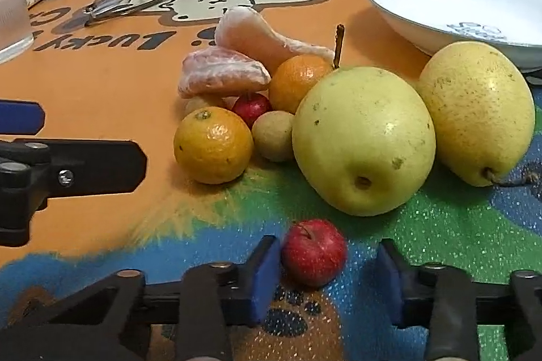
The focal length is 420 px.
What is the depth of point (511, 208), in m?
0.19
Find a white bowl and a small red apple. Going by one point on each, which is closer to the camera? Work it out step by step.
White bowl: at (437, 7), depth ≈ 38.2 cm
Small red apple: at (314, 250), depth ≈ 15.5 cm
Depths: 15.5 < 38.2
Closer: small red apple
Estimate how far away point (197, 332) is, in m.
0.07
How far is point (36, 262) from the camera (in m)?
0.17
